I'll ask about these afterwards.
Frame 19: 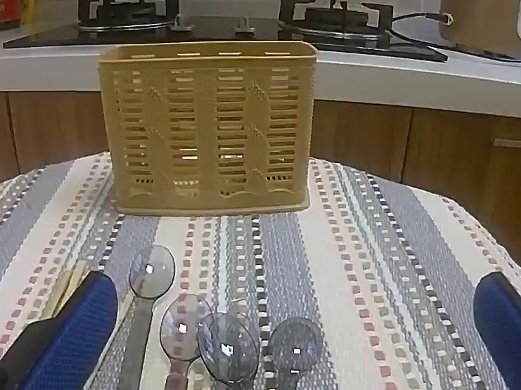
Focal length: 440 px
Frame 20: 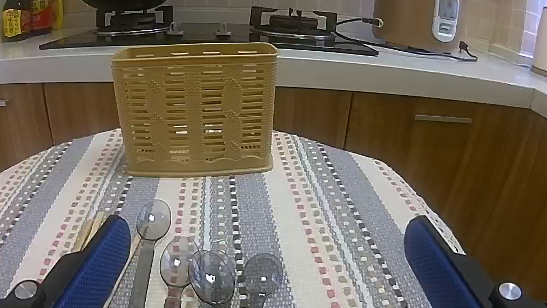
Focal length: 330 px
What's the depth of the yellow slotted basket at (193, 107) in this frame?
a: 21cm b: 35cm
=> b
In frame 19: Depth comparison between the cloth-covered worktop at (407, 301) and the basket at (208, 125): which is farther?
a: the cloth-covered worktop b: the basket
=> b
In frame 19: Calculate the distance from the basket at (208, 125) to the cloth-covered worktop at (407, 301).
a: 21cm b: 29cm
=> a
